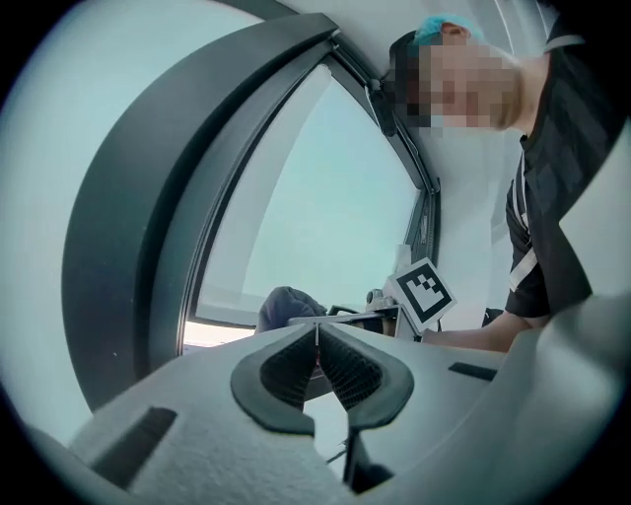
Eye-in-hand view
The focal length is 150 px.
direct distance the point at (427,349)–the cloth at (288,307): 14.5 centimetres.
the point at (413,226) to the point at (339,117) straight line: 60.6 centimetres.
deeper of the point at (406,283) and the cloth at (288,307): The cloth at (288,307).
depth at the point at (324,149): 36.4 centimetres.
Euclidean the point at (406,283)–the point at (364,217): 39.0 centimetres.
